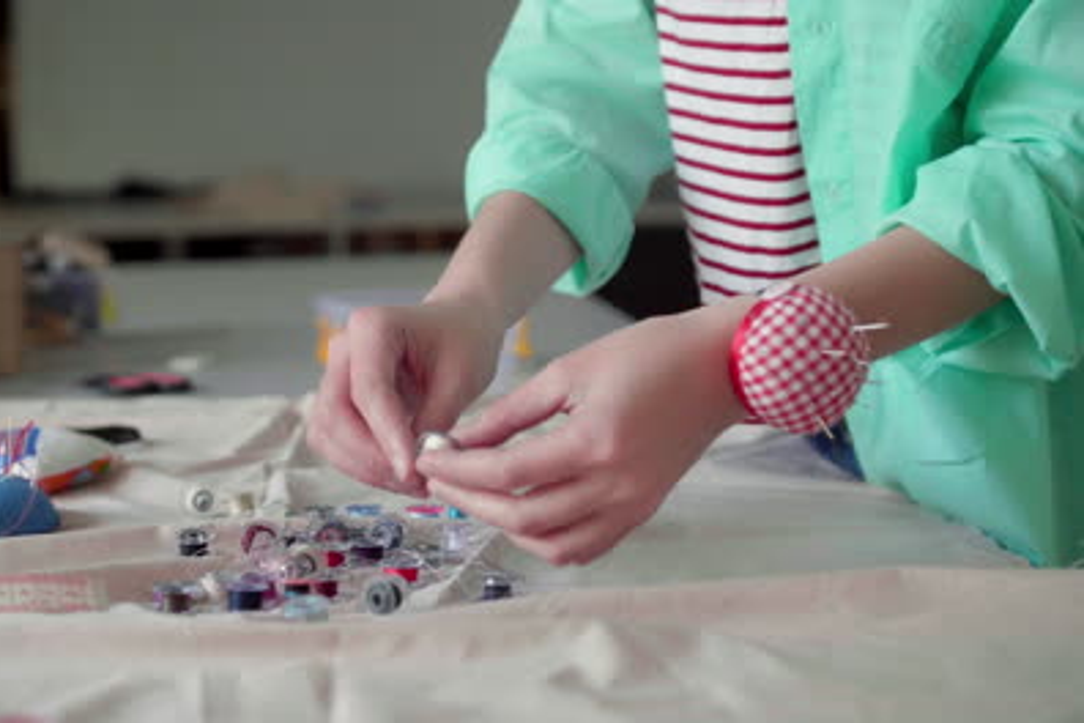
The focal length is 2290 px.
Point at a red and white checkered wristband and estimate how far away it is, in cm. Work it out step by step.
Location: (797, 360)
Edge pixels: (792, 431), (803, 286)
Apparent size = sqrt((803 - 792)^2 + (431 - 286)^2) = 145 px
Actual size ≈ 7.2 cm
Depth = focal length * actual size / apparent size = 2290 * 7.2 / 145 = 113.7 cm
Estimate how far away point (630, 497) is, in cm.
114.5
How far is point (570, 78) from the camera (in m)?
1.57
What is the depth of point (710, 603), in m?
1.13
